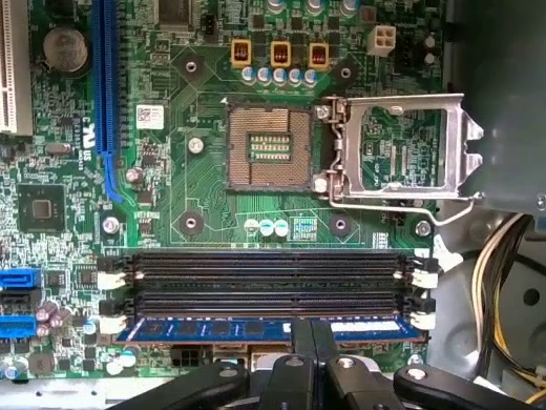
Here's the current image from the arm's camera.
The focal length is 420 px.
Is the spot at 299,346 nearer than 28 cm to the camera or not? Yes.
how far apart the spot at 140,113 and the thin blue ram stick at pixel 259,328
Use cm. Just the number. 11.8
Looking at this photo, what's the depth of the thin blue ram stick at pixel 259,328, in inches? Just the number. 7.5
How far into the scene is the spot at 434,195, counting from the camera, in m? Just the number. 0.189
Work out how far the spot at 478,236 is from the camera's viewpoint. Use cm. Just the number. 22.3
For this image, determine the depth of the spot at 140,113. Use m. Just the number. 0.202
